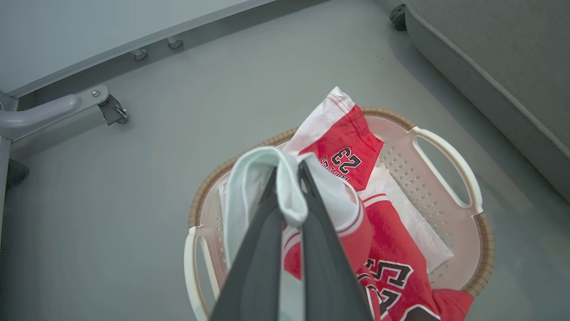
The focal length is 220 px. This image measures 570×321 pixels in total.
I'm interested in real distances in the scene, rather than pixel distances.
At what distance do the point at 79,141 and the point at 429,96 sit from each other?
0.78 meters

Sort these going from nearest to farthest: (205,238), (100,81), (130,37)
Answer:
(205,238) → (130,37) → (100,81)

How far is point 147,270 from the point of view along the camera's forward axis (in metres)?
0.35

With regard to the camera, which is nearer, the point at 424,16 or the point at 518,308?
the point at 518,308

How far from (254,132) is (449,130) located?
1.291ft

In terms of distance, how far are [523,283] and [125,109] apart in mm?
803

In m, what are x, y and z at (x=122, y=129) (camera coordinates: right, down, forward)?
(-0.363, -0.053, 0.472)

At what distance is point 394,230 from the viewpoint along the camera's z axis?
26.3 cm

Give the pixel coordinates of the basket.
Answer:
[449, 163]

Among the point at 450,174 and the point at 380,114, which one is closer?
the point at 380,114

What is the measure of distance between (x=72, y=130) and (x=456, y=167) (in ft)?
2.35

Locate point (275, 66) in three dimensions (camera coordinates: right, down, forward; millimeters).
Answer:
(-24, -210, 524)

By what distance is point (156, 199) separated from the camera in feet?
1.32

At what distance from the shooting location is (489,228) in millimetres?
212

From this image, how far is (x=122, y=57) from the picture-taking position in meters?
0.57

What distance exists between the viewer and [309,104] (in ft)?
1.55

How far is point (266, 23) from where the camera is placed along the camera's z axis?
591mm

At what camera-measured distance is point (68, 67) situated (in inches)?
17.89
